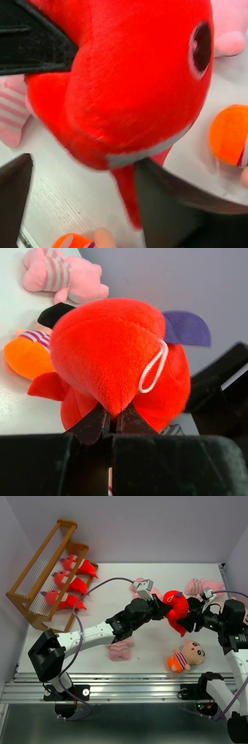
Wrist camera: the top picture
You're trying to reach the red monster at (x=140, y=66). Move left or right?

right

